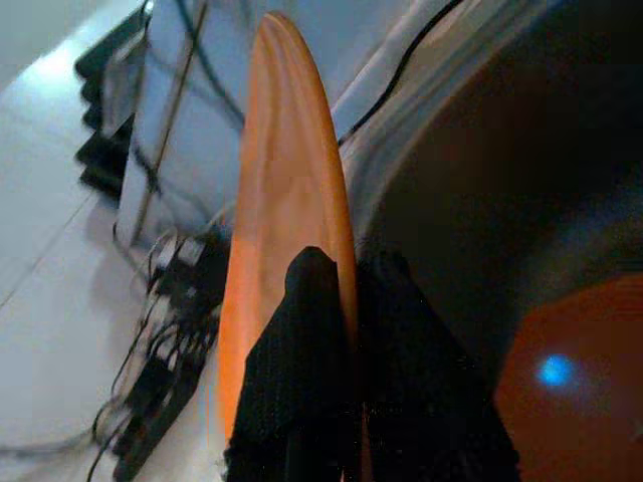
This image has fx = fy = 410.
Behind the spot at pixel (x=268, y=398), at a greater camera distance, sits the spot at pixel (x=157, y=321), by 65.0 cm.
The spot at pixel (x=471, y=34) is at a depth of 29.8 cm.
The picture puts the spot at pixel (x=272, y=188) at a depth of 19.6 cm.
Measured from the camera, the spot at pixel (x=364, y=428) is 6.9 cm away.
